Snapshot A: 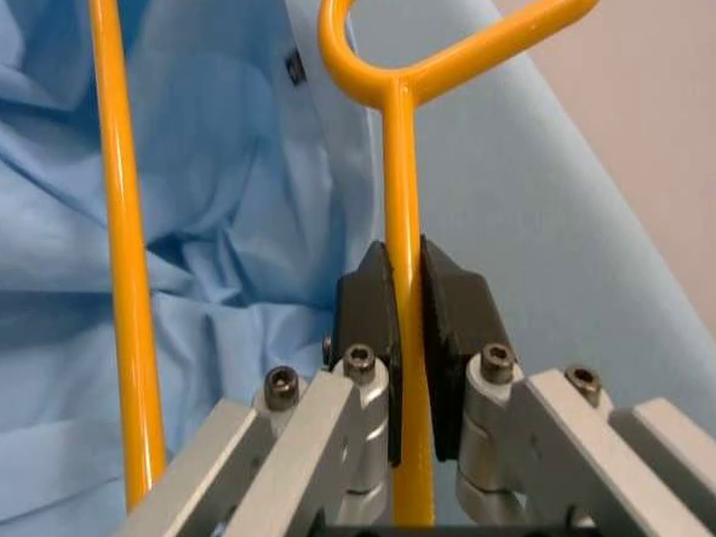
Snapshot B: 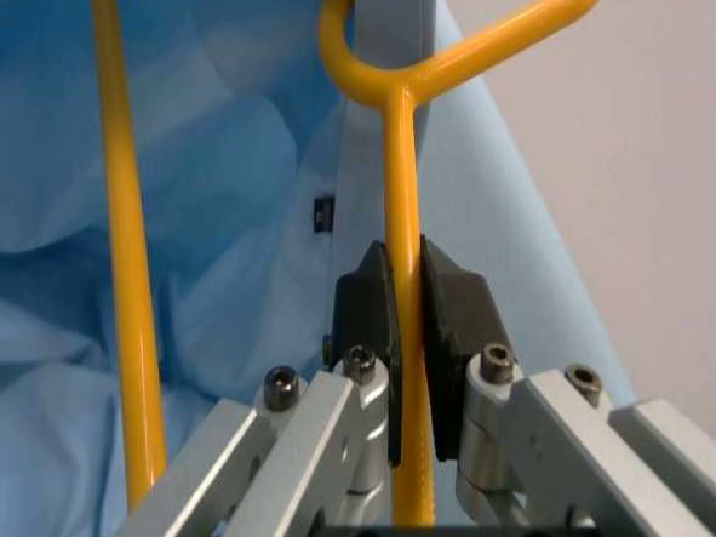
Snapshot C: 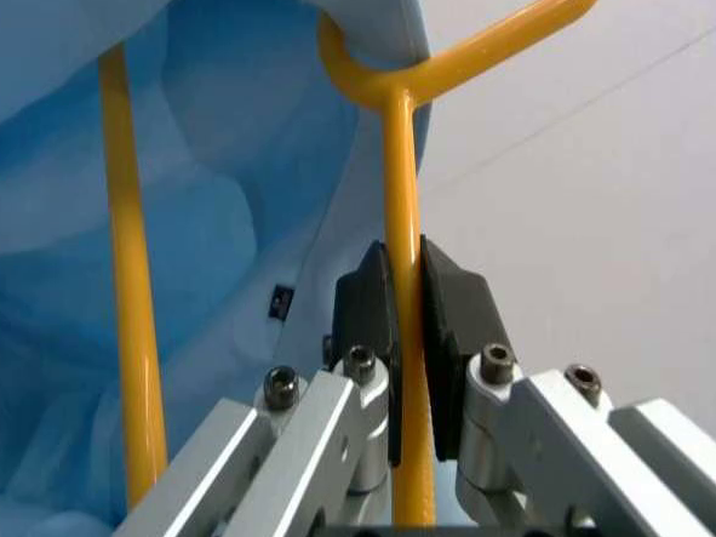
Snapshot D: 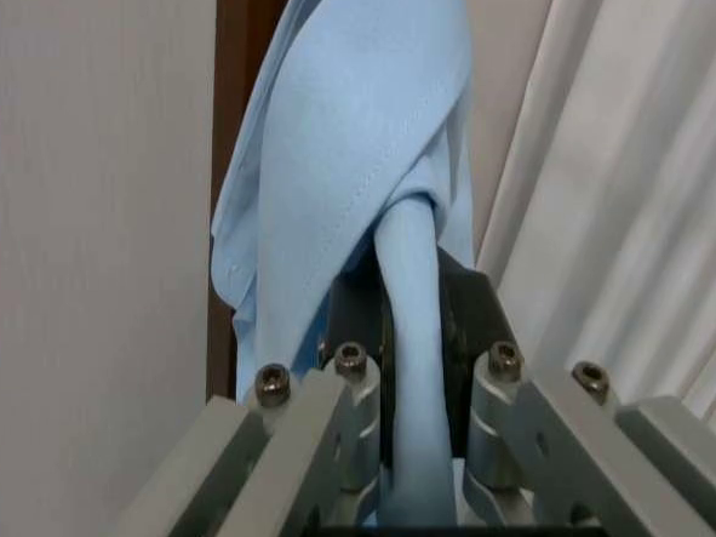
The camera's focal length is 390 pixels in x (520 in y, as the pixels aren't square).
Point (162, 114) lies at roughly 28 centimeters from the camera.
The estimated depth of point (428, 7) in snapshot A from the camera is 45 centimeters.
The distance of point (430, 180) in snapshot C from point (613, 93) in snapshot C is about 29 centimeters.
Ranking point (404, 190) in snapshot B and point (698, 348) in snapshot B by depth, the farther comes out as point (698, 348) in snapshot B.
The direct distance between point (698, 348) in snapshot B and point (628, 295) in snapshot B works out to 9 centimeters.
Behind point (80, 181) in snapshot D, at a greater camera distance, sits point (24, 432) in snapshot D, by 4 centimeters.
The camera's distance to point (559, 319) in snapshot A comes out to 44 centimeters.
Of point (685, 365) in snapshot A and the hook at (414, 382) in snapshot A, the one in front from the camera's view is the hook at (414, 382) in snapshot A.
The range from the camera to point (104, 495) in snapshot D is 38 centimeters.
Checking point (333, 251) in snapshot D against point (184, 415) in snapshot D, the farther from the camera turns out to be point (184, 415) in snapshot D.
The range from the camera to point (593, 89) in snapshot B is 47 centimeters.
